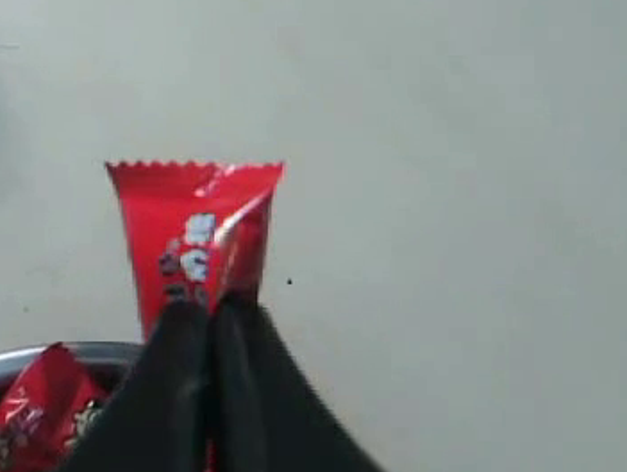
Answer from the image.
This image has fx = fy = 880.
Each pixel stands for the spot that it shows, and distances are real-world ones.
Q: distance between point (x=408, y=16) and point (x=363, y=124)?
5.4 cm

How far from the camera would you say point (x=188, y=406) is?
9.0 cm

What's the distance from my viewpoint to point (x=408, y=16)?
35.9 cm

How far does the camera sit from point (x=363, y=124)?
34.0 cm

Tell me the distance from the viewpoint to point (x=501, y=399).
31.5 cm

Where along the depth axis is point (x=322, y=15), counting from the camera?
35.3 cm

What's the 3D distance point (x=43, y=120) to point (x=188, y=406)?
25.1 cm

